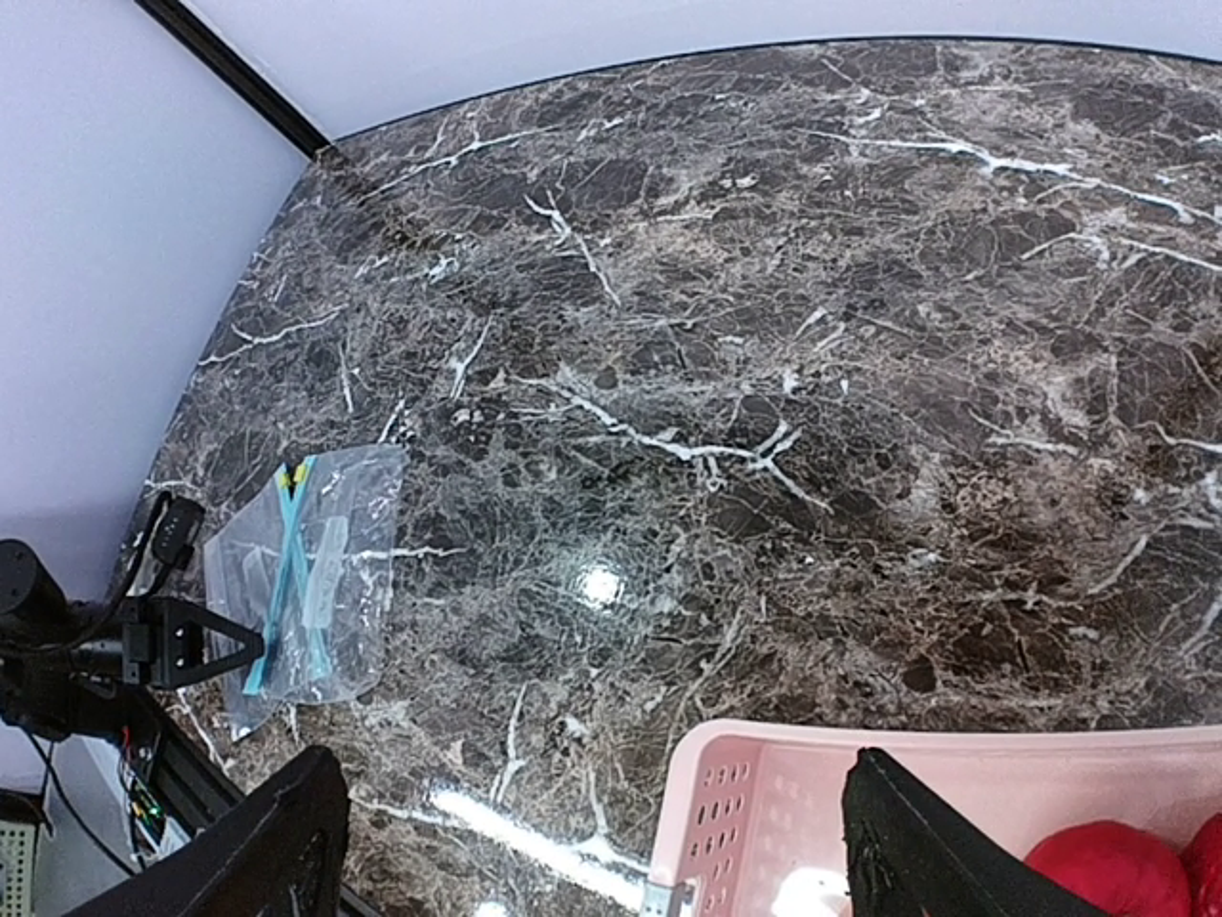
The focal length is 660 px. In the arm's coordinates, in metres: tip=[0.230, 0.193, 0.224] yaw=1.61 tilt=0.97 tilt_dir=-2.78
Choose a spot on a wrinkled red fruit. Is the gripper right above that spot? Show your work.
Wrinkled red fruit: pixel (1096, 849)
Where the gripper would land: (798, 757)
Gap right in the picture ≈ 0.119 m
Gap up in the picture ≈ -0.052 m
Picture right, in the arm's axes = (cos(yaw), sin(yaw)) = (cos(1.61), sin(1.61)) = (-0.039, 0.999)
Picture up, in the arm's axes = (-sin(yaw), cos(yaw)) = (-0.999, -0.039)
Move = gap right × picture right + gap up × picture up = 0.119 × (-0.039, 0.999) + (-0.052) × (-0.999, -0.039) = (0.047, 0.121) m
Target = tip + move = (0.230, 0.193) + (0.047, 0.121) = (0.277, 0.314) m
Distance to move = √(0.047² + 0.121²) = 0.130 m
Lined up (within 0.02 m)? 0.130 ≥ 0.02, so no
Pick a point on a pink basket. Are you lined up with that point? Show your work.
Pink basket: pixel (749, 845)
Where the gripper would land: (798, 757)
Gap right in the picture ≈ -0.024 m
Gap up in the picture ≈ -0.041 m
Picture right, in the arm's axes = (cos(yaw), sin(yaw)) = (cos(1.61), sin(1.61)) = (-0.039, 0.999)
Picture up, in the arm's axes = (-sin(yaw), cos(yaw)) = (-0.999, -0.039)
Move = gap right × picture right + gap up × picture up = -0.024 × (-0.039, 0.999) + (-0.041) × (-0.999, -0.039) = (0.042, -0.022) m
Target = tip + move = (0.230, 0.193) + (0.042, -0.022) = (0.272, 0.171) m
Distance to move = √(0.042² + (-0.022)²) = 0.047 m
Lined up (within 0.02 m)? 0.047 ≥ 0.02, so no
